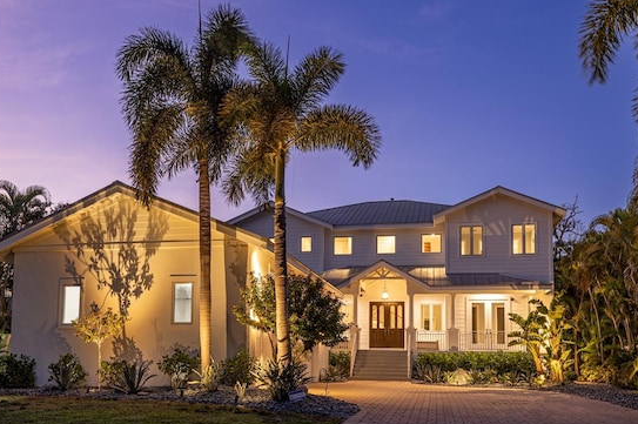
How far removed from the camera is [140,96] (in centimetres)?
1881

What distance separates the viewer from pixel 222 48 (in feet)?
62.0

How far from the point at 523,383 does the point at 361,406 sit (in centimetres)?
1054

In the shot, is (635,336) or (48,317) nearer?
(48,317)

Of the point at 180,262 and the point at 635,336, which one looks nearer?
the point at 180,262

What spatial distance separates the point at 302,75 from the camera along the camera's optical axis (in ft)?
61.0

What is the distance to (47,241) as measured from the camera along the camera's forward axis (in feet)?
71.7

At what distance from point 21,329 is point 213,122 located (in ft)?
28.2

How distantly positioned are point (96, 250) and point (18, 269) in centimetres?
254

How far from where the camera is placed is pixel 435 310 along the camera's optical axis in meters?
34.5

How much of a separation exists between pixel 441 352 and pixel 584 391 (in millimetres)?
7337

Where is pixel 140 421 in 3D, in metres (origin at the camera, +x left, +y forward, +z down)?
(3.27, 13.64, 3.83)

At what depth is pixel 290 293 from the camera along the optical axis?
2029 centimetres

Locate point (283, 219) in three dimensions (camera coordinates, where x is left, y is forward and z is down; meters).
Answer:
(0.88, 18.64, 0.17)

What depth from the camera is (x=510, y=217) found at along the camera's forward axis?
3323cm

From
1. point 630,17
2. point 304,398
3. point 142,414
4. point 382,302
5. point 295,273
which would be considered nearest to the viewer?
point 630,17

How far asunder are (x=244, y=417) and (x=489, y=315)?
20.3 meters

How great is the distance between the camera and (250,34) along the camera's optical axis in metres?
19.1

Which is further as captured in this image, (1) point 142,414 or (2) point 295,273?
(2) point 295,273

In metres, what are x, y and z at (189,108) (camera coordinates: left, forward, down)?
(3.27, 18.88, -2.62)

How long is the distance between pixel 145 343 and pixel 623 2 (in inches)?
585

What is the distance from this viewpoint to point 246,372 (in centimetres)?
1934

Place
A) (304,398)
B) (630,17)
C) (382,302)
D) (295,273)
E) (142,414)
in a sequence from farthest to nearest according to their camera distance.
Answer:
(382,302)
(295,273)
(304,398)
(142,414)
(630,17)
